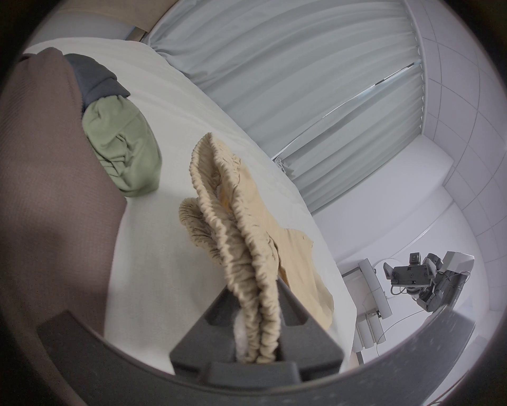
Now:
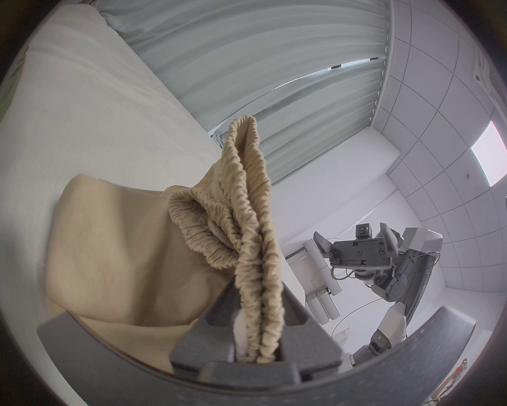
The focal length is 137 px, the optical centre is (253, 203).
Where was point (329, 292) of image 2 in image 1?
[380, 315]
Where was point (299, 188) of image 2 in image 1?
[356, 205]
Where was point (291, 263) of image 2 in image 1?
[346, 282]
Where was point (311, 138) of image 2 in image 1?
[366, 154]
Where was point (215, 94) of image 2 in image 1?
[277, 125]
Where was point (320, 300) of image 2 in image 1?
[369, 322]
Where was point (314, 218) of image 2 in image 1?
[371, 236]
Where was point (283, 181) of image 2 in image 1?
[340, 199]
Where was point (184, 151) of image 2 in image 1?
[271, 187]
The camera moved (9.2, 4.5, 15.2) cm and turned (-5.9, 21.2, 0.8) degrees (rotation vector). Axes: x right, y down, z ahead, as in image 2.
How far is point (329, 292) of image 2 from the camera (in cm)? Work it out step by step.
Match in image 1: (380, 315)
Lens distortion: too large to triangulate
Estimated depth: about 179.9 cm
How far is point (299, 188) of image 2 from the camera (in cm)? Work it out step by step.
Match in image 1: (356, 205)
Lens distortion: too large to triangulate
Estimated depth: about 208.1 cm
